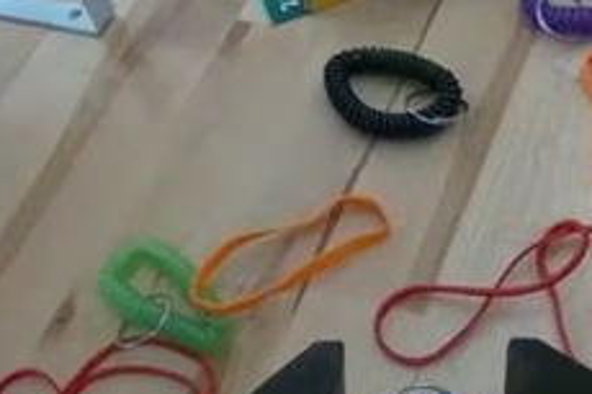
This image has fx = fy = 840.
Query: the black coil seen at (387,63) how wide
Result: Looks like 5.3 centimeters.
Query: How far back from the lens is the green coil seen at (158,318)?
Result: Roughly 29.8 centimeters from the viewpoint.
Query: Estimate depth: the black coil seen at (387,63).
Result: I'd estimate 34.0 centimeters.
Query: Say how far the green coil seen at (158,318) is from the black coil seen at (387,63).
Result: approx 13.6 centimeters
